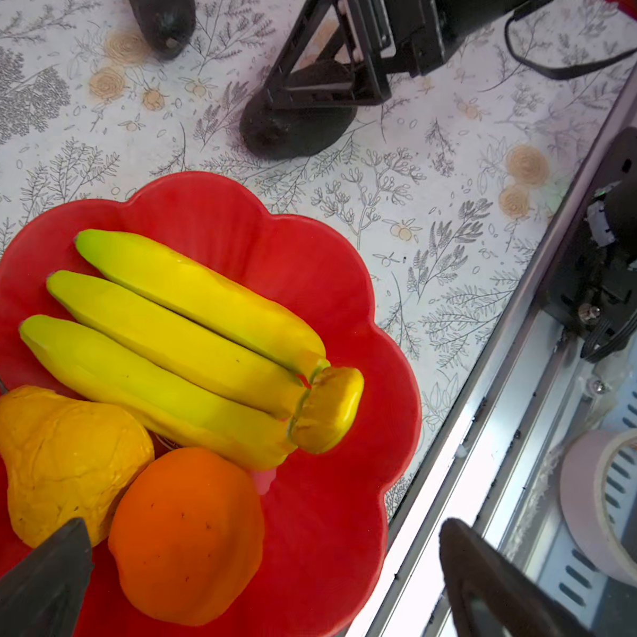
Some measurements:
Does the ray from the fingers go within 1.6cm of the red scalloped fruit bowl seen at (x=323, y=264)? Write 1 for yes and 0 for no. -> 0
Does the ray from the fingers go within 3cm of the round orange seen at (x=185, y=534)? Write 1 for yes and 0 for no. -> 0
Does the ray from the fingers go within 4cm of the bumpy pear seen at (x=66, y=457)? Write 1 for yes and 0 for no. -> 0
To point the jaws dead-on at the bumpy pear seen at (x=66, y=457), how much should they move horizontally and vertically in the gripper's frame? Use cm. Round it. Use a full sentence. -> In the gripper's own frame, pointing the fingers straight at the bumpy pear seen at (x=66, y=457) calls for a shift of 9cm left and 4cm down.
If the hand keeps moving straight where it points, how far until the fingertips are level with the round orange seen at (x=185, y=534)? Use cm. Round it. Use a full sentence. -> The axial distance from the jaws to the round orange seen at (x=185, y=534) is 4cm.
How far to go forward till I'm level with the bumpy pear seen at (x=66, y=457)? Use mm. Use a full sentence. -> Counting only the direction the gripper points, the bumpy pear seen at (x=66, y=457) is ahead of the jaw tips by 57mm.
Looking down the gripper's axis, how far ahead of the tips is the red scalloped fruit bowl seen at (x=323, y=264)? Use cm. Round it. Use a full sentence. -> In the gripper's forward direction, the gap from the tips to the red scalloped fruit bowl seen at (x=323, y=264) measures 15cm.
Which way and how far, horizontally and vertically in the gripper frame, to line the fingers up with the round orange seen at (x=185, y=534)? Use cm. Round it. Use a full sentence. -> The sideways and vertical offset from the gripper's axis to the round orange seen at (x=185, y=534) is 4cm left and 5cm down.
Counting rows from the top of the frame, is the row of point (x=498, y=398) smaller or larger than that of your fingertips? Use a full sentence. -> The row number is smaller for point (x=498, y=398).
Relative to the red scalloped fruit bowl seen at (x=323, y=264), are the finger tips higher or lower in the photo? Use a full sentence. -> In the photo, the finger tips appear lower than the red scalloped fruit bowl seen at (x=323, y=264).
